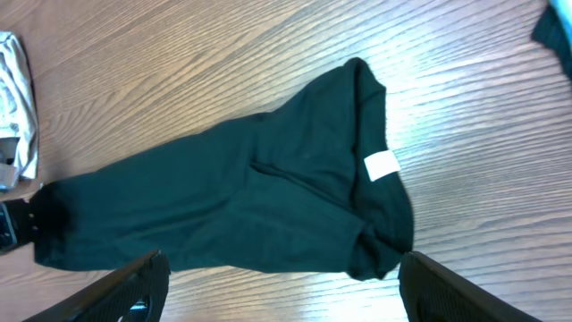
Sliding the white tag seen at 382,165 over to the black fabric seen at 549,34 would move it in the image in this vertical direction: up.
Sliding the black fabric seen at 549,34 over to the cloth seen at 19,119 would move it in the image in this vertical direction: down.
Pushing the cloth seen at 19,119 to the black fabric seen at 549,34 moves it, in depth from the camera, closer
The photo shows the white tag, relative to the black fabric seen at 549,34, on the left.
